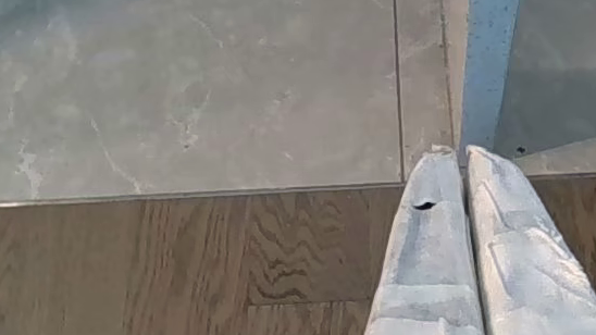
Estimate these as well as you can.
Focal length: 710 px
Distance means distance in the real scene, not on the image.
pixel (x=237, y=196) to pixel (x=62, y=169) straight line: 0.212 m
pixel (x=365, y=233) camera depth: 0.770 m
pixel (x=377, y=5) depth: 0.936 m
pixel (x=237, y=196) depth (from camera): 0.816 m
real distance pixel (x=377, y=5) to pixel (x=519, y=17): 0.185 m
